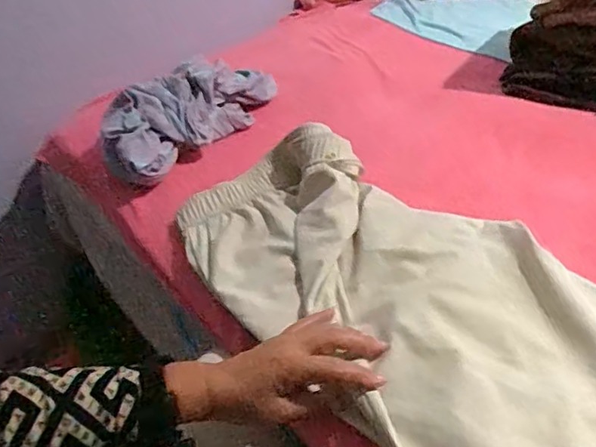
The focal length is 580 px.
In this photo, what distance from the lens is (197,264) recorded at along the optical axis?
2.325ft

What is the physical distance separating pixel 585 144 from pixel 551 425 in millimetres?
508

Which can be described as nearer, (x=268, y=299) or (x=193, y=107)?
(x=268, y=299)

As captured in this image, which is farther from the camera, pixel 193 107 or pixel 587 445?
pixel 193 107

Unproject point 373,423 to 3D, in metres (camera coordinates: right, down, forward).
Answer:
(0.067, 0.179, 0.514)

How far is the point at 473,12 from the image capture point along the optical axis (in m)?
1.25

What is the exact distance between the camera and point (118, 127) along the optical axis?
33.37 inches

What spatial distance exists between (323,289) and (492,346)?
0.18m

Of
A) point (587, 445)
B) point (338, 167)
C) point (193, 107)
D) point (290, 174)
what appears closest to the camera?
point (587, 445)

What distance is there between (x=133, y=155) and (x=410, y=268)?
1.442ft

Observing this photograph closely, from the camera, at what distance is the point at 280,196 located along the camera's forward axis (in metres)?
0.77

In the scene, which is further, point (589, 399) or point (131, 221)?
point (131, 221)

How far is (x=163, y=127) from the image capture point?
85.8 centimetres

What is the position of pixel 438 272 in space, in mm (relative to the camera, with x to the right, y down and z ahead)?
(148, 52, 606)

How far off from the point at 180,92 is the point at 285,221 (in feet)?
1.03

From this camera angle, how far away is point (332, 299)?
60.0cm

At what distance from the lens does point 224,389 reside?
519mm

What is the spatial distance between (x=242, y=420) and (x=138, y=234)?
0.39m

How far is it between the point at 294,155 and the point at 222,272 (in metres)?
0.20

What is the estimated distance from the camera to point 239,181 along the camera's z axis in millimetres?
797

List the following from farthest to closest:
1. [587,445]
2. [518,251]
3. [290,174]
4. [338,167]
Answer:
[290,174]
[338,167]
[518,251]
[587,445]

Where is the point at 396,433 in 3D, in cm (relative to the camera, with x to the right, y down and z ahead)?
(8.4, 17.9, 49.0)

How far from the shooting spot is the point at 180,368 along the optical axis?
532 mm
